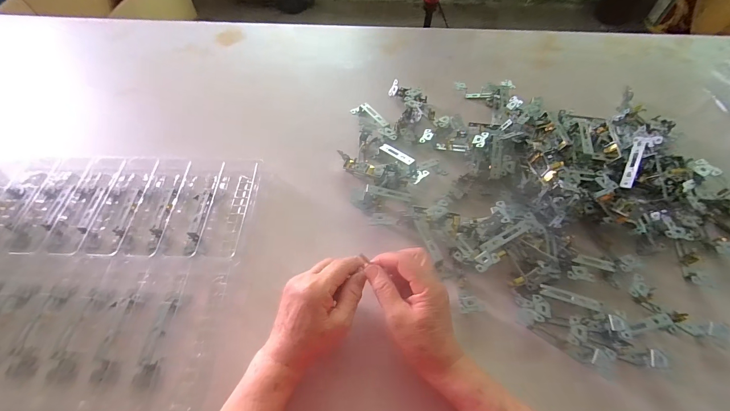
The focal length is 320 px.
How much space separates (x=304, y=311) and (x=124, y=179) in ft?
1.318

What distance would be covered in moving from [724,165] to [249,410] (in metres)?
0.872

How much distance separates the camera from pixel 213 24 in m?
0.737

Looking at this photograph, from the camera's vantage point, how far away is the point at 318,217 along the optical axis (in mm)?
499

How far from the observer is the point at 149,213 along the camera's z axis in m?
0.483

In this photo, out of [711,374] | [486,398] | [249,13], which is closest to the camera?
[486,398]

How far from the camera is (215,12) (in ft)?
6.685

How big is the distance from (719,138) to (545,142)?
14.84 inches

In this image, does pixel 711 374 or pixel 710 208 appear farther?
pixel 710 208

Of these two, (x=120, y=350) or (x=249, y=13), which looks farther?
(x=249, y=13)

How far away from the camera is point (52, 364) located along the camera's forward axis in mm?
382

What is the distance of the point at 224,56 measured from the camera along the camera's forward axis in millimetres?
723

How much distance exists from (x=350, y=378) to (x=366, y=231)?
0.201 metres

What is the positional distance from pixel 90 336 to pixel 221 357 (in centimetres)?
16.0

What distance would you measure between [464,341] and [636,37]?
0.726m

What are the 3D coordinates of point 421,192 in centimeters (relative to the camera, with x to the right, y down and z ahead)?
(8.7, -2.1, 50.1)

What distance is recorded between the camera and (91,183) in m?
0.514

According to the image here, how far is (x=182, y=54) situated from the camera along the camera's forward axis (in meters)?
0.728

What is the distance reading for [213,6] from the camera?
83.66 inches

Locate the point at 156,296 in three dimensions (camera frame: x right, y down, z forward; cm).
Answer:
(-26.7, 11.7, 41.3)

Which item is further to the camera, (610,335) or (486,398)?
(610,335)

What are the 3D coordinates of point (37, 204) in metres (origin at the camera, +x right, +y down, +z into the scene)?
(-0.496, -0.001, 0.489)

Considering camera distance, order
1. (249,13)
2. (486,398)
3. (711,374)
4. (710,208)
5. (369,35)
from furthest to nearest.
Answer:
(249,13)
(369,35)
(710,208)
(711,374)
(486,398)
